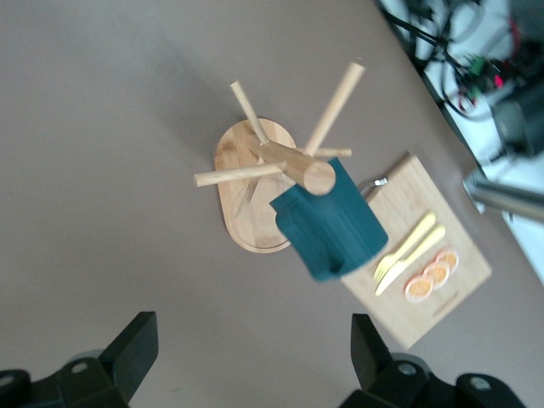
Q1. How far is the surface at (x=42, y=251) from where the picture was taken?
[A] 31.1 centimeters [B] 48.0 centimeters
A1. B

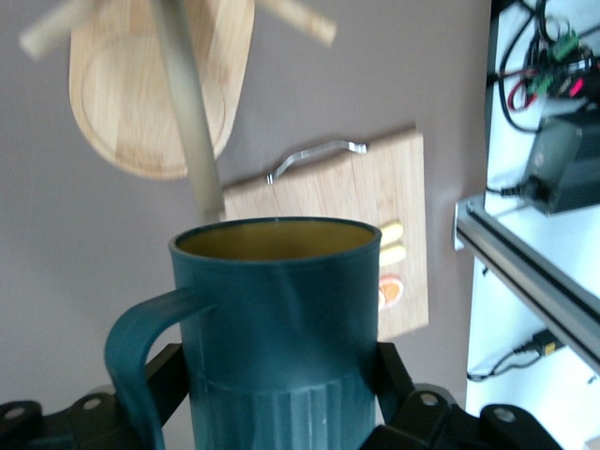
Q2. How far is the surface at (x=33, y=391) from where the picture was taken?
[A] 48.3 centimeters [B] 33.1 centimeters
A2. A

